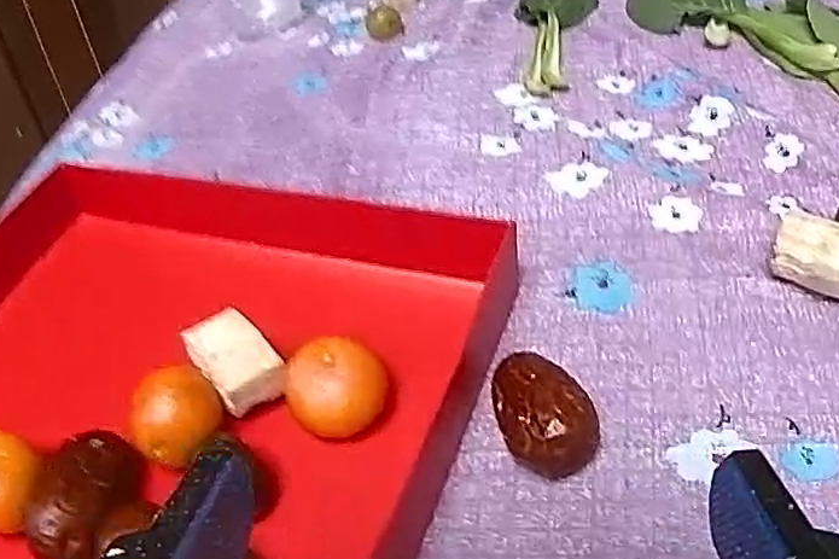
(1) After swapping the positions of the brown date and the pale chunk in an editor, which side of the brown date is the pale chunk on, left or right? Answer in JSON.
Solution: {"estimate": "left"}
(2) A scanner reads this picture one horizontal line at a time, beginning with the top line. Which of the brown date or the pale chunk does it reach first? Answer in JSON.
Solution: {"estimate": "the pale chunk"}
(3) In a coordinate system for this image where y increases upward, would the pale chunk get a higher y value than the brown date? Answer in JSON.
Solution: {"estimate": "yes"}
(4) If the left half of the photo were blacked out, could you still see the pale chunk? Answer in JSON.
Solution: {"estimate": "yes"}
